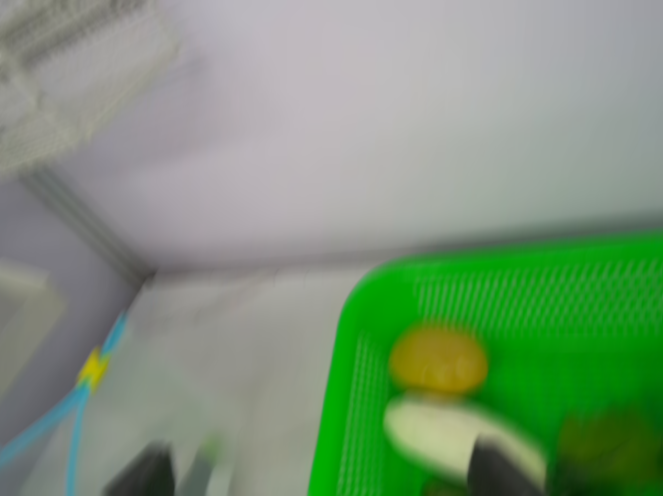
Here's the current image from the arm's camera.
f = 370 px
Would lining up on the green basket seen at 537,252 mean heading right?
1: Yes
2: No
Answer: 1
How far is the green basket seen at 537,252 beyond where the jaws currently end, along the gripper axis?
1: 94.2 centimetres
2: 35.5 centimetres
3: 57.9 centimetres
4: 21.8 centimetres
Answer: 4
